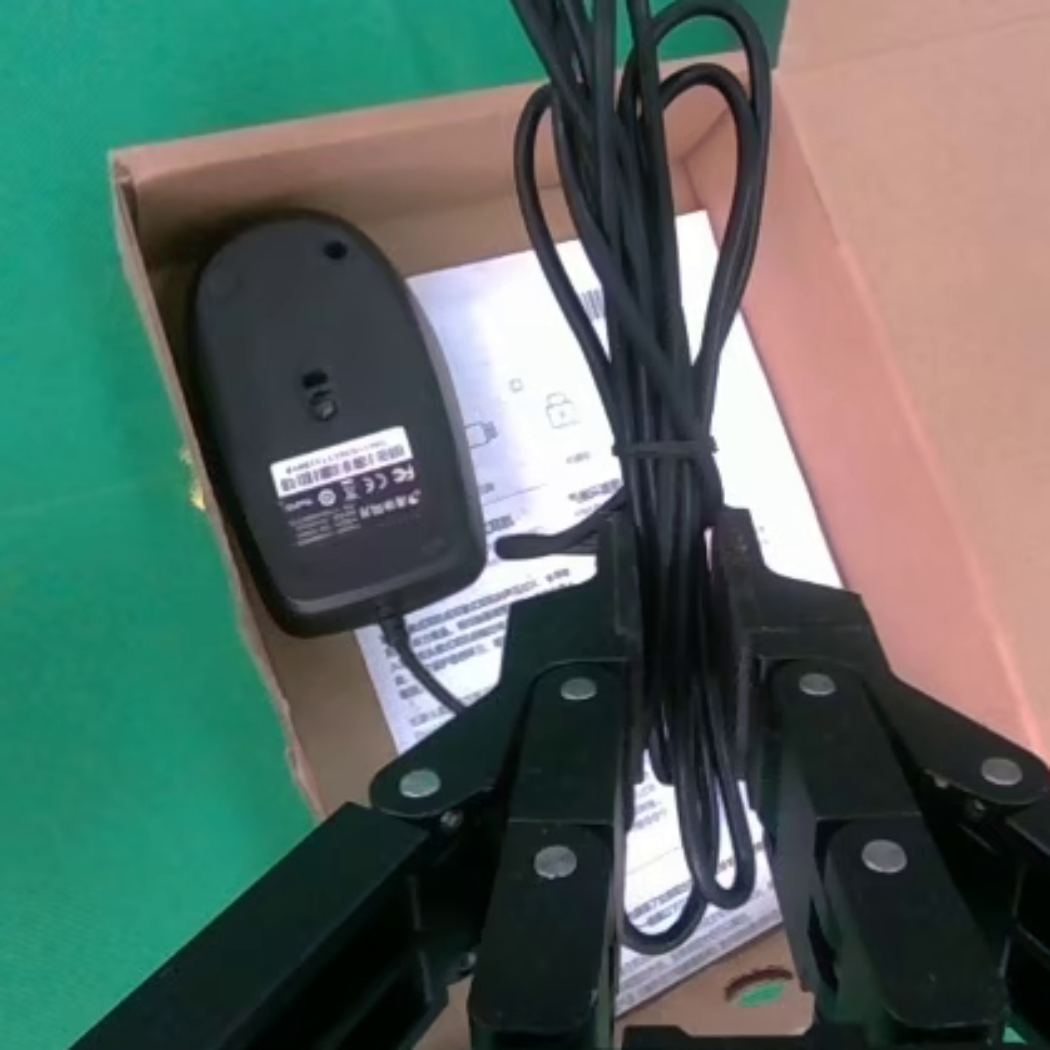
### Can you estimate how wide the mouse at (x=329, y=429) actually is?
2.4 in

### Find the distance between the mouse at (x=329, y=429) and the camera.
10.1 in

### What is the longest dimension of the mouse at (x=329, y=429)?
3.9 in

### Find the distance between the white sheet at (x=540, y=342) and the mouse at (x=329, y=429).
3.4 in

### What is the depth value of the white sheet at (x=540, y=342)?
12.6 in

